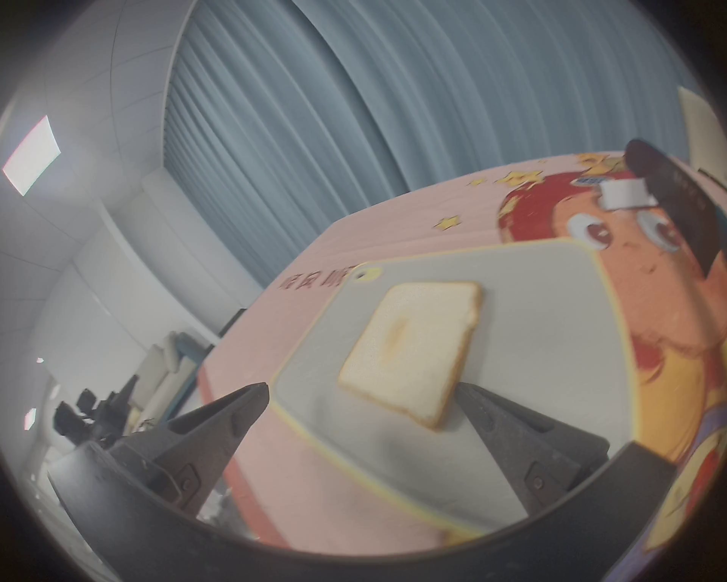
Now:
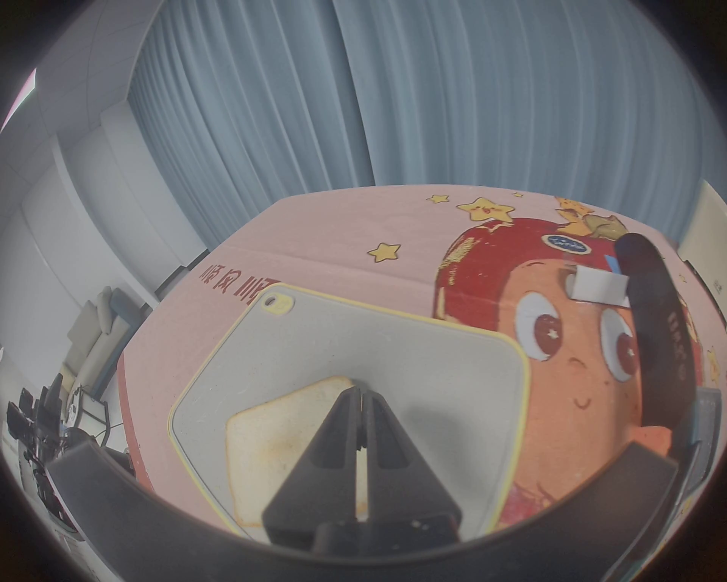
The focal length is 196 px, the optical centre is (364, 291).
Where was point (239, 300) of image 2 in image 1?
[326, 287]
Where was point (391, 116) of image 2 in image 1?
[412, 132]
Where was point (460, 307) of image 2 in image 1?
[523, 234]
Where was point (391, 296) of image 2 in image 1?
[466, 243]
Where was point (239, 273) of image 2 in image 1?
[319, 272]
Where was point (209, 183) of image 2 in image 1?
[259, 230]
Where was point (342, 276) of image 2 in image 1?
[419, 244]
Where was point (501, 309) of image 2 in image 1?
[555, 228]
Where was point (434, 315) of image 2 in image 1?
[505, 243]
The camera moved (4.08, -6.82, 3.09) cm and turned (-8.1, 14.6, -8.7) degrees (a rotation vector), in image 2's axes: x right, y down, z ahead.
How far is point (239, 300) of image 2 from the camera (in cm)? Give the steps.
Match in image 1: (326, 287)
Lens distortion: too large to triangulate
Depth by eye ≈ 22.2 cm
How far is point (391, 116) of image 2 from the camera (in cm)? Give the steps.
Match in image 1: (412, 132)
Lens distortion: too large to triangulate
Depth by eye ≈ 60.0 cm
